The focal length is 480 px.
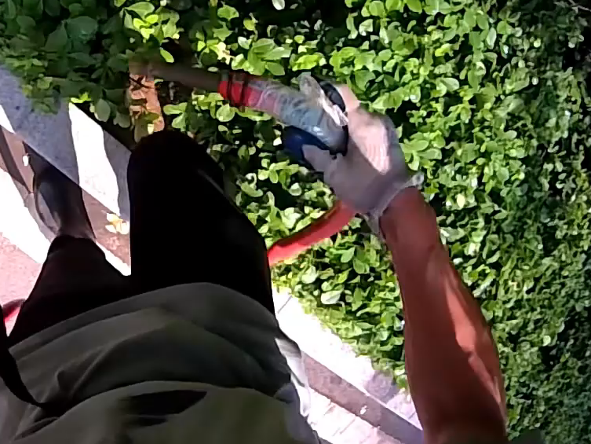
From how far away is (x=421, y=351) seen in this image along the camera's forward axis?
431mm

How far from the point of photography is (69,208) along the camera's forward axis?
1.115 metres

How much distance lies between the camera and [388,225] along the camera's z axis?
442 millimetres

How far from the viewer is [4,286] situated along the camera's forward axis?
3.696ft

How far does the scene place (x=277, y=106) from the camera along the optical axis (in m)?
0.434

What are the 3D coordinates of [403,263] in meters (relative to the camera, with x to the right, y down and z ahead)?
(0.099, 0.039, 0.433)

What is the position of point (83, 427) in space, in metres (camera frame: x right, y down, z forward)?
(-0.145, 0.158, 0.311)

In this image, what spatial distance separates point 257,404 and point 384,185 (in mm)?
214

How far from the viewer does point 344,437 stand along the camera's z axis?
174.0cm

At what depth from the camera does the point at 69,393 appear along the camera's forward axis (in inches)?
15.45

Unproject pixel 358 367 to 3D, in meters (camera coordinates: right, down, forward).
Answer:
(0.231, 0.485, 1.572)

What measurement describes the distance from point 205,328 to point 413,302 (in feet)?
0.679

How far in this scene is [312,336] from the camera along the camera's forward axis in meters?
1.402

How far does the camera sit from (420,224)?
43.0 cm
